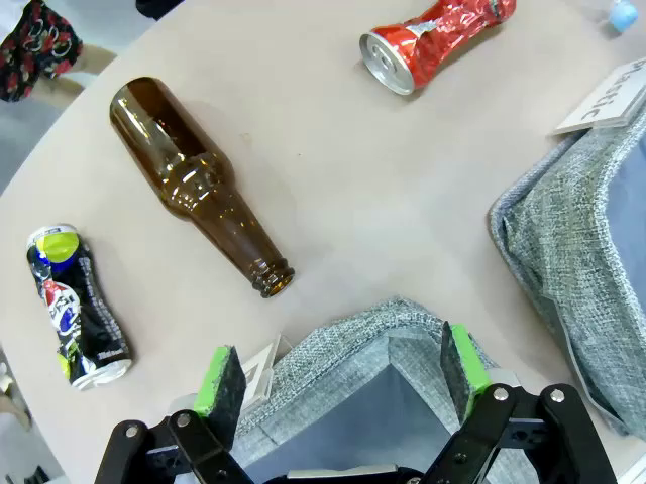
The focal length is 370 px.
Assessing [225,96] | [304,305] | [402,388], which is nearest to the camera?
[402,388]

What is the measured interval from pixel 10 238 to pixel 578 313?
1.628 ft

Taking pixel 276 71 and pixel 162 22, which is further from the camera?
pixel 162 22

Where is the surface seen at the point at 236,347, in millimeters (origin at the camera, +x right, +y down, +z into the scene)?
(-61, 71, 248)

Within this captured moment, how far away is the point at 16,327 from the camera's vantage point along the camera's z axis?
288 mm

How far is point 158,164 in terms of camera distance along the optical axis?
8.51 inches

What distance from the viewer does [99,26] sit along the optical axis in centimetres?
91.6

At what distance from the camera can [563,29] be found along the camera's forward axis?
0.23 m

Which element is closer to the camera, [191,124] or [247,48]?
[191,124]

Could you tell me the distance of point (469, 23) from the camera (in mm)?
204

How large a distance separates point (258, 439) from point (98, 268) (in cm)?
19.2

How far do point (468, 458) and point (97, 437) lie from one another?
0.34 metres

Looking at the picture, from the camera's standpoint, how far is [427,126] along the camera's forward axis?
0.24 meters

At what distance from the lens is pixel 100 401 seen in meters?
0.26

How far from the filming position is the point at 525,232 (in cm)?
19.1

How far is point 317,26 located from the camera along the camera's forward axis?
0.859 ft

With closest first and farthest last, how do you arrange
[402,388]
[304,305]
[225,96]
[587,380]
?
[587,380], [402,388], [304,305], [225,96]

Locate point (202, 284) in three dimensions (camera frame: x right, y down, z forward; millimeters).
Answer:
(-88, 27, 256)

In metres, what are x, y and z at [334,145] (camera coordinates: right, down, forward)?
(0.008, -0.071, 0.250)

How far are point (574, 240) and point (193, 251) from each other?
0.794 feet

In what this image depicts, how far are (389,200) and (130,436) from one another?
0.20m

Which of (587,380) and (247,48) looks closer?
(587,380)

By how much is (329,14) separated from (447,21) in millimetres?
107
